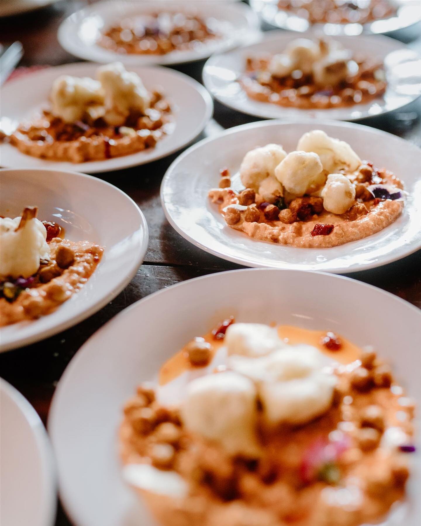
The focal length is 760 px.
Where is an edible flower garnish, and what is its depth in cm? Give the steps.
Pixel: (323, 460)
Edges: (304, 483), (345, 435)
Apparent span = sqrt((345 - 304)**2 + (483 - 435)**2) = 63 px
Real span ~ 3.6 cm
Depth = focal length * real span / apparent span = 760 * 3.6 / 63 = 43.4 cm
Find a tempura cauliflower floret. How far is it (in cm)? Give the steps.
Pixel: (288, 383)
Edges: (229, 356), (330, 402)
Apparent span = sqrt((330 - 229)**2 + (402 - 356)**2) = 111 px
Real span ~ 6.7 cm
Depth = focal length * real span / apparent span = 760 * 6.7 / 111 = 45.9 cm
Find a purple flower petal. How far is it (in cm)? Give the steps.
Pixel: (386, 192)
Edges: (367, 188), (402, 195)
Apparent span = sqrt((402 - 367)**2 + (195 - 188)**2) = 36 px
Real span ~ 3.1 cm
Depth = focal length * real span / apparent span = 760 * 3.1 / 36 = 65.4 cm
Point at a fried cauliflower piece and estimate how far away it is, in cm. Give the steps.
Pixel: (223, 411)
Edges: (197, 378), (256, 454)
Apparent span = sqrt((256 - 197)**2 + (454 - 378)**2) = 96 px
Real span ~ 5.6 cm
Depth = focal length * real span / apparent span = 760 * 5.6 / 96 = 44.3 cm
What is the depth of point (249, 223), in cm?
62.9
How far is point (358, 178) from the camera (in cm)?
67.7
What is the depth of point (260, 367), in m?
0.467
